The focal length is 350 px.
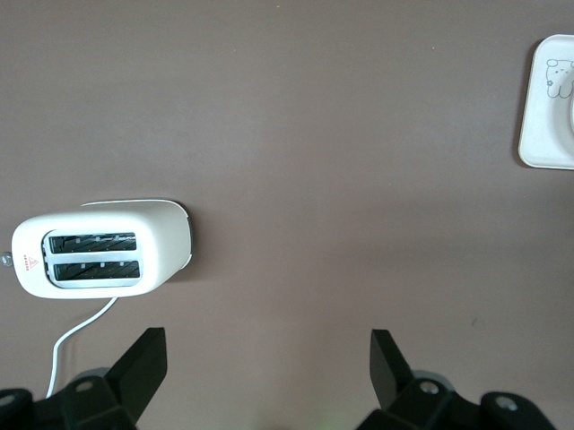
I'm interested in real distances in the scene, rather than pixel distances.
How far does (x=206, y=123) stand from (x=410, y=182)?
0.384m

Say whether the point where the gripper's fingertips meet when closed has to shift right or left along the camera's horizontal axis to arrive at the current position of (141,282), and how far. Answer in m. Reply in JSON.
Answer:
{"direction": "left", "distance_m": 0.210}

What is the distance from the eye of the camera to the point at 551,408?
69.4 centimetres

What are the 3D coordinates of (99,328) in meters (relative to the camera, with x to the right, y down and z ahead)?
(-0.383, 0.220, 0.692)

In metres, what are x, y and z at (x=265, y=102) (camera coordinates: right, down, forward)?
(-0.042, -0.207, 0.617)

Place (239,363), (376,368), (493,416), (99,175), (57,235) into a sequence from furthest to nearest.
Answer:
(239,363) > (99,175) > (57,235) > (376,368) > (493,416)

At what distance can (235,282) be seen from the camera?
670mm

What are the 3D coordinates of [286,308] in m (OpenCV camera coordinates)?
(-0.006, 0.175, 0.676)

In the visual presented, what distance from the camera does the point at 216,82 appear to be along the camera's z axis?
61.4cm

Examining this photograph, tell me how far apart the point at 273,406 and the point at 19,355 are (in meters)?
0.528

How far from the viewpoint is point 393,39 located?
59.6cm

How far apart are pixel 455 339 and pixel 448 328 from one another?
28 millimetres

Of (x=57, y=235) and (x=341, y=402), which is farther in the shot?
(x=341, y=402)

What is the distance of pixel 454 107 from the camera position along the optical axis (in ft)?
2.002

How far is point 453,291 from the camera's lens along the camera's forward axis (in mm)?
662

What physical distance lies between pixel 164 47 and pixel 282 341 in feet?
1.928

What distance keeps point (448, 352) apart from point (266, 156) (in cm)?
52.1

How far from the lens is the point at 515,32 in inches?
23.20

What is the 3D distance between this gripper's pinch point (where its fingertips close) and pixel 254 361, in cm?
57.9

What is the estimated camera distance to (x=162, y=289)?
67.6cm

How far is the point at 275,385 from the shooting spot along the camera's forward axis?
701 mm

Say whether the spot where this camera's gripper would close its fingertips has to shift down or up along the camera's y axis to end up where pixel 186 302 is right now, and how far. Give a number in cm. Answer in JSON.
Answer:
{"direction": "down", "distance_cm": 10.1}

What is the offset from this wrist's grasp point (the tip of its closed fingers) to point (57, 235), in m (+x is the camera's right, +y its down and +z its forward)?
(-0.331, -0.038, 0.343)

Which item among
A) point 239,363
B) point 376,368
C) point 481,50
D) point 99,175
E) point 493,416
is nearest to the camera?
point 493,416

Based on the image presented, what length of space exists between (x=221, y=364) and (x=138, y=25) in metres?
0.651

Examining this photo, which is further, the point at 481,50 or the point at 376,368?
the point at 481,50
